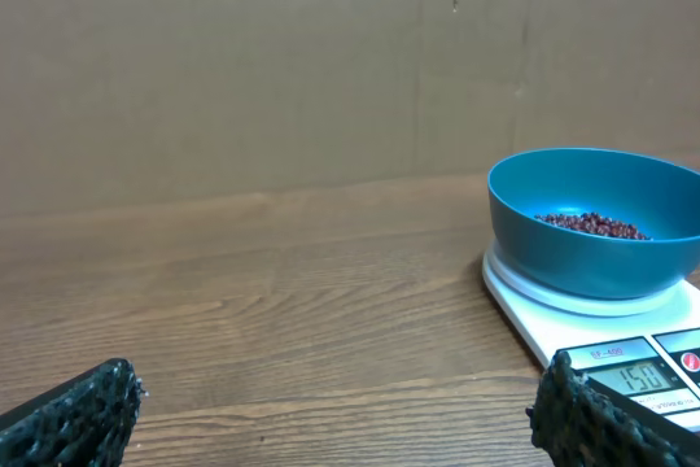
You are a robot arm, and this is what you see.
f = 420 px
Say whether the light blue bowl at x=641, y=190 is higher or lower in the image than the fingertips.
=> higher
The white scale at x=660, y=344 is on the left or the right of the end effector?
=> right
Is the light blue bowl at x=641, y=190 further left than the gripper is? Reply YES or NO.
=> NO
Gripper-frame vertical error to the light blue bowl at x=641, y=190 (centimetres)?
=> 5.5 down
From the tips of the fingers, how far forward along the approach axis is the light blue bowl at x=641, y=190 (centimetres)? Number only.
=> 28.1
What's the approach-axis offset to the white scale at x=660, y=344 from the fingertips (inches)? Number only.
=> 6.2
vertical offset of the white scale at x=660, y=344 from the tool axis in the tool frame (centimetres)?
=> 12.3 down
